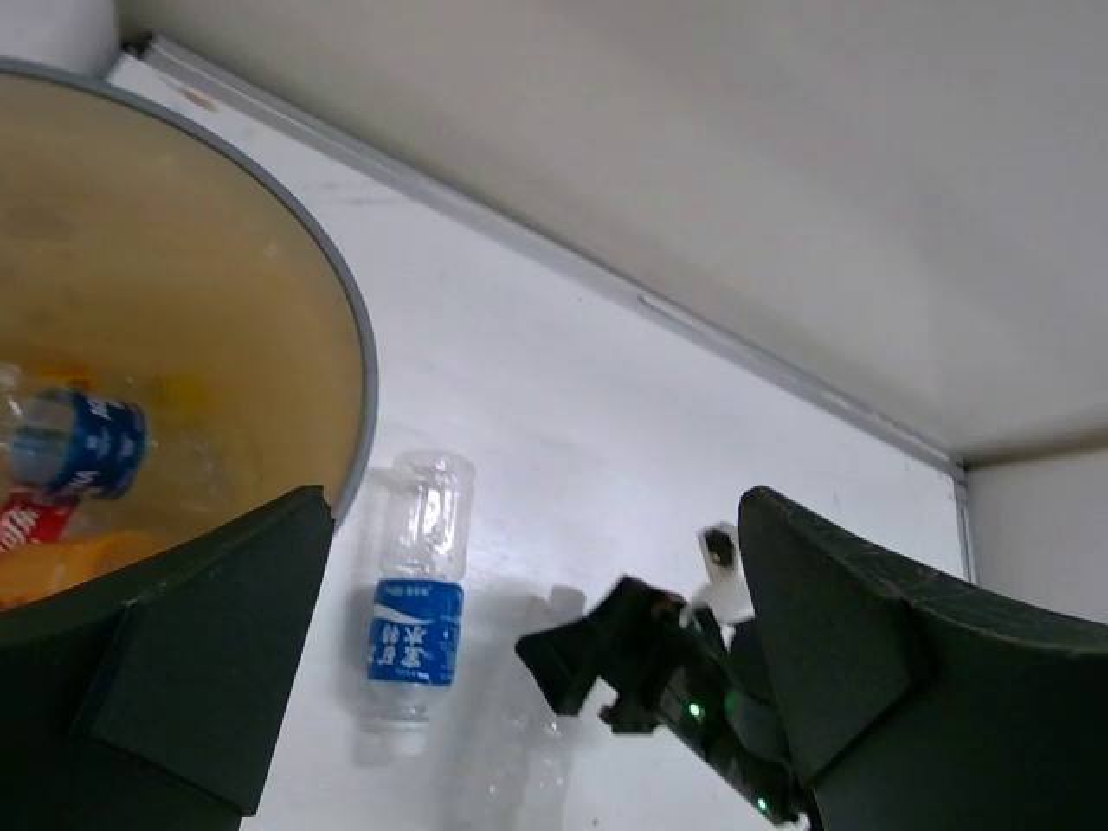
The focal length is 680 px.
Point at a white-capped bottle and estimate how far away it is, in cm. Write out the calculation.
Pixel: (425, 537)
Opposite edges: (400, 755), (437, 451)
Size in the image = √((437 - 400)² + (755 - 451)²) = 306 px
True size ≈ 23.0 cm
Distance from the camera = focal length × true size / size in the image = 680 × 23.0 / 306 = 51.1 cm
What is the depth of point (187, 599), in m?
0.094
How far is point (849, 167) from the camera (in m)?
0.577
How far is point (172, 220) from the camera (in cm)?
31.4
